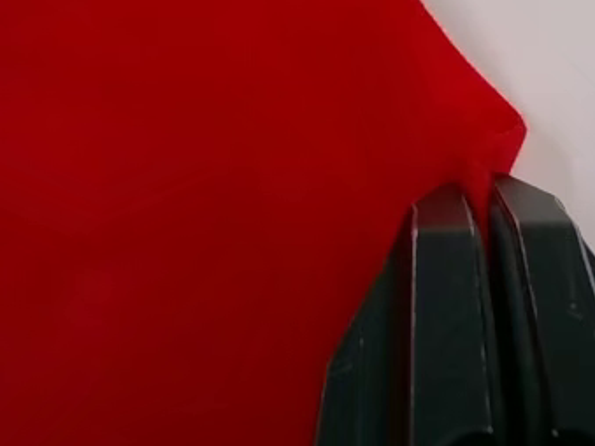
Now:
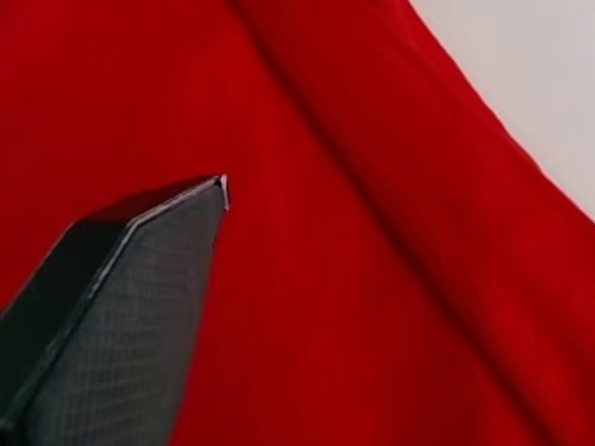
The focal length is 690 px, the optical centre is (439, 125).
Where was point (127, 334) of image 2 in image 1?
on the gripper
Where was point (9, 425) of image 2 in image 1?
on the gripper
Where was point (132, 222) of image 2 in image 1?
on the gripper
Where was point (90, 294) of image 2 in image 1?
on the gripper
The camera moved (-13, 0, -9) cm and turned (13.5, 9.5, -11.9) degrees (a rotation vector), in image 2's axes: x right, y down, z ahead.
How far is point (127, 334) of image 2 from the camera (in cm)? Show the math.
Same point in image 1: it moves with the camera, so can't triangulate
Estimated depth ≈ 6.8 cm
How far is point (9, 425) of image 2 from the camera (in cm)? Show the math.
Same point in image 1: it moves with the camera, so can't triangulate
Estimated depth ≈ 5.2 cm
